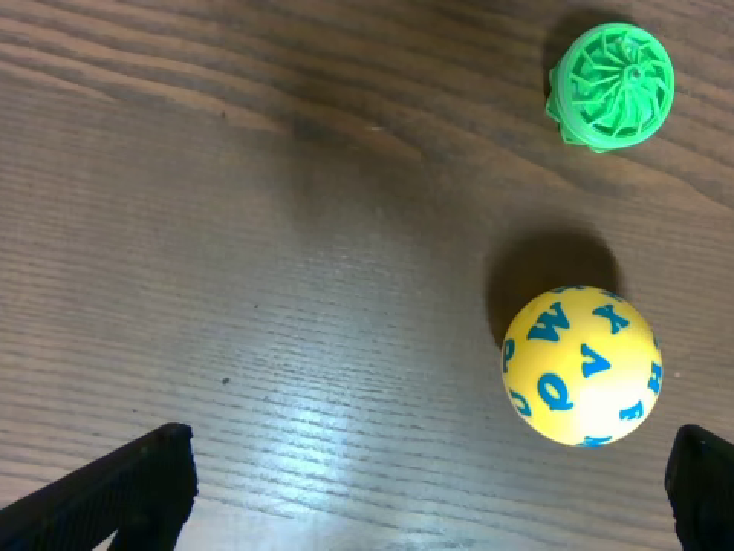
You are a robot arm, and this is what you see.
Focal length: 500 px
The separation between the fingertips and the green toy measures 17.9 cm.
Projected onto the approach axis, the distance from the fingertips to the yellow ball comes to 8.0 cm.
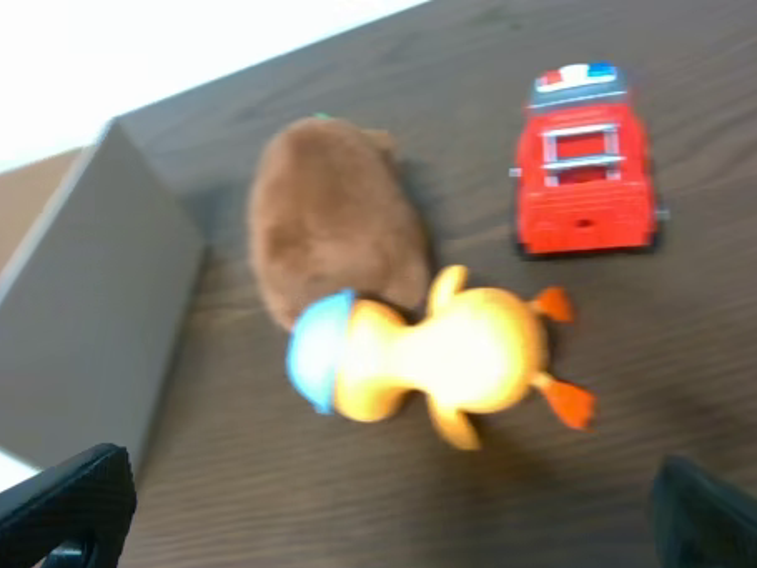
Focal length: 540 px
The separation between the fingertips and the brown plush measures 16.3 cm.
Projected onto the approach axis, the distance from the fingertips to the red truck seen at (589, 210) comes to 15.5 cm.
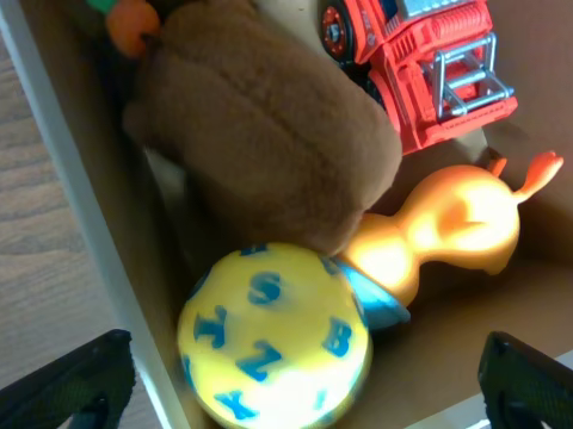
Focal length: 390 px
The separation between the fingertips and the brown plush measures 7.7 cm.
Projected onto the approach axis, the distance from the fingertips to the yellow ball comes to 1.6 cm.
